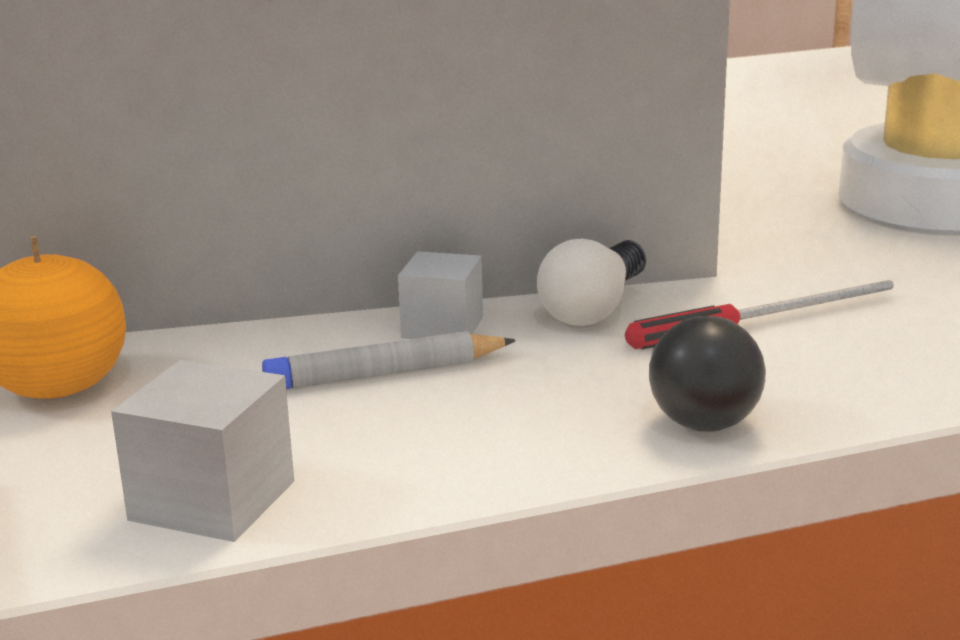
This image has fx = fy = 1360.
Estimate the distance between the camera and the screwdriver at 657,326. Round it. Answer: around 0.57 meters
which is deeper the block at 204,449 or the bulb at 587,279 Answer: the bulb
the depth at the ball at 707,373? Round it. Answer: around 0.48 meters
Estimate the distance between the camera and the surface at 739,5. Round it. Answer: around 3.87 meters
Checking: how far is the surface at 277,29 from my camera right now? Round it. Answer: around 0.57 meters
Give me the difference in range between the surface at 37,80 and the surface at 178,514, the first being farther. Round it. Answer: around 0.11 meters
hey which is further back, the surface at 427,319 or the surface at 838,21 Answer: the surface at 838,21
